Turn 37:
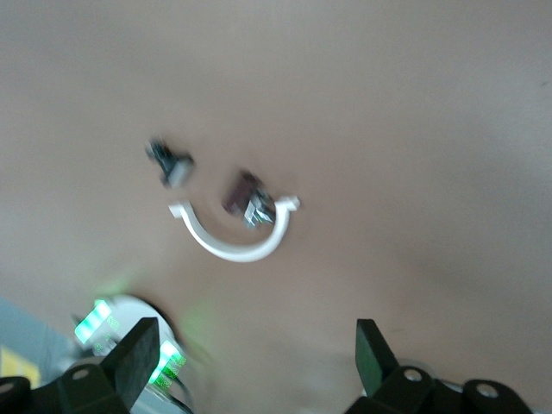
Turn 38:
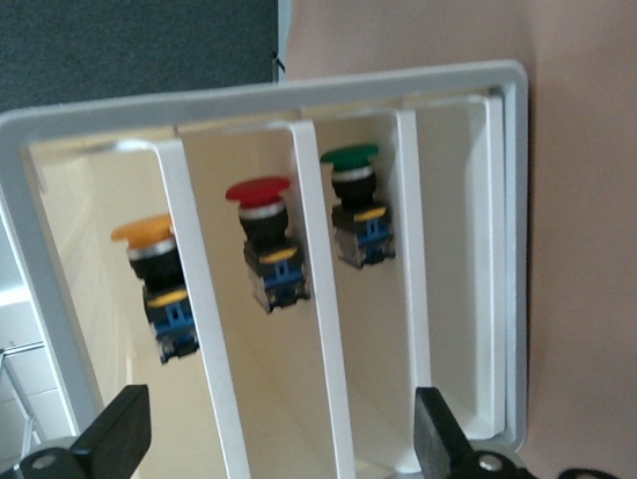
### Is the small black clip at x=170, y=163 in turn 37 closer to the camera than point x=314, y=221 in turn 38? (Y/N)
N

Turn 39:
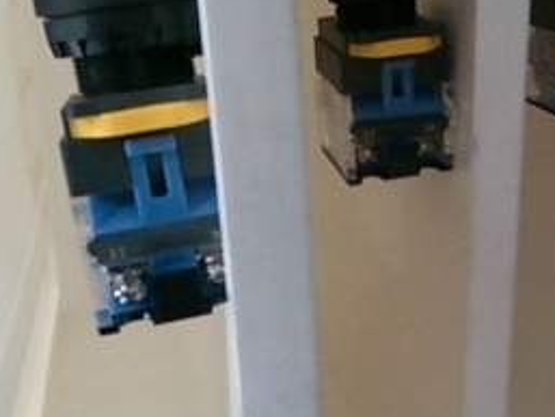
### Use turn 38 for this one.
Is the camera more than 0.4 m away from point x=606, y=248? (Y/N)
N

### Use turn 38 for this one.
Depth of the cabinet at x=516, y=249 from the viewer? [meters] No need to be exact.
0.30

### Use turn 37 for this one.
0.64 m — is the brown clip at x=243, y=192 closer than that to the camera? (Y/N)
Y

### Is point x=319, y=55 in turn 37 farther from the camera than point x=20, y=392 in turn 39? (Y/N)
Y

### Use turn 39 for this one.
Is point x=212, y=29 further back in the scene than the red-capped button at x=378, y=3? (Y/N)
N

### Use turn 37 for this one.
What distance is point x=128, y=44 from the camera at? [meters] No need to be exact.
0.44

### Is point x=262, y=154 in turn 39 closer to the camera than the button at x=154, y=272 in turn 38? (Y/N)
Y

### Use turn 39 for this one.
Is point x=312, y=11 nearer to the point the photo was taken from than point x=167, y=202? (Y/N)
N

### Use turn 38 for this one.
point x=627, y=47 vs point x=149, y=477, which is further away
point x=149, y=477

